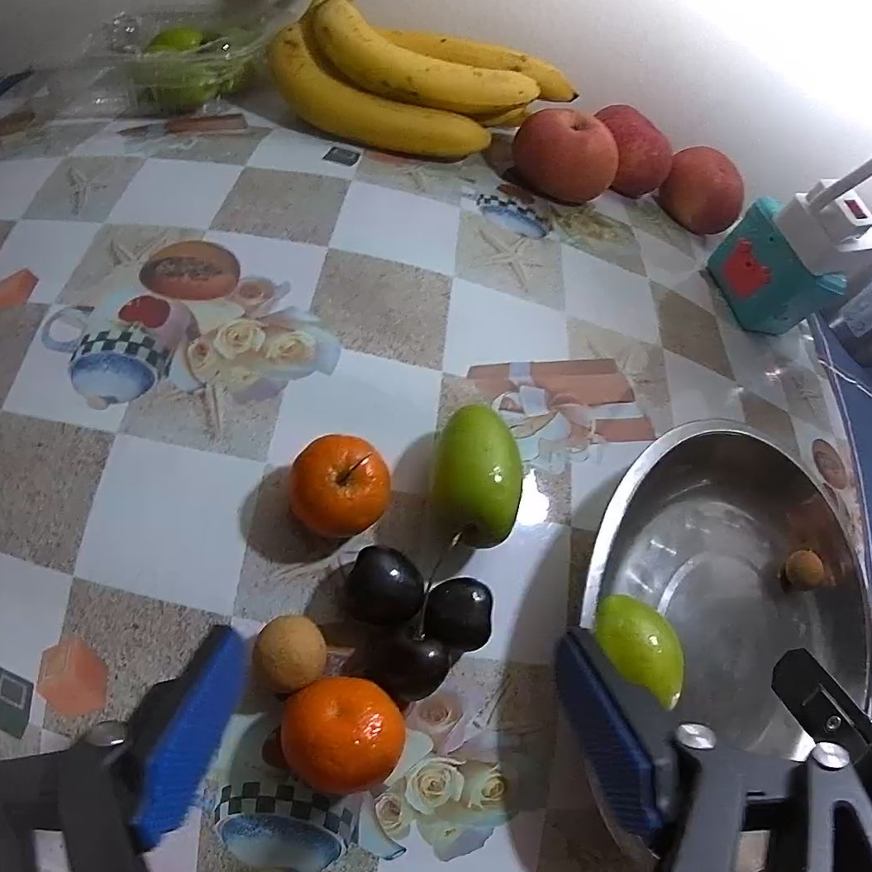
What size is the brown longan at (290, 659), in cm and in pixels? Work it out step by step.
True span ≈ 2.4 cm
Endpoints: (271, 620), (304, 687)
Apparent span = √((304 − 271)² + (687 − 620)²) = 75 px
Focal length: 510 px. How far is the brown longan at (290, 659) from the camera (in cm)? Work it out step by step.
Distance = focal length × true span / apparent span = 510 × 2.4 / 75 = 16.3 cm
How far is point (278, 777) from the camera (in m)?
0.158
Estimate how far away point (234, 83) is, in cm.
26.5
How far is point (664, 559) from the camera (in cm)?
22.1
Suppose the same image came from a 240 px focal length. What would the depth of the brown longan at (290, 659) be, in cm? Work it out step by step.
Distance = focal length × true span / apparent span = 240 × 2.4 / 75 = 7.7 cm
